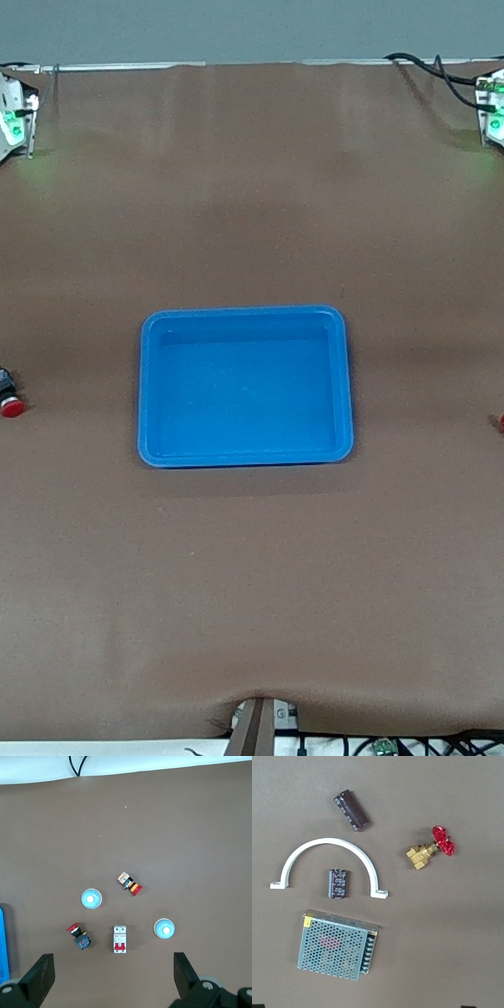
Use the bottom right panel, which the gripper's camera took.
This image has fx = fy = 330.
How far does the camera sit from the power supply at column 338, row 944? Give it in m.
approx. 0.558 m

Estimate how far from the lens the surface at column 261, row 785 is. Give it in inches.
approx. 21.5 in

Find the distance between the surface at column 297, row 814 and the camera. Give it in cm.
approx. 55.3 cm

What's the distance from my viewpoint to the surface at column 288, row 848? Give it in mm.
approx. 565 mm

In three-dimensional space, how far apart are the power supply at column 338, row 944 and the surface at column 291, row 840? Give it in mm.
approx. 196 mm

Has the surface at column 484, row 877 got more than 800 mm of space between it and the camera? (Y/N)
N

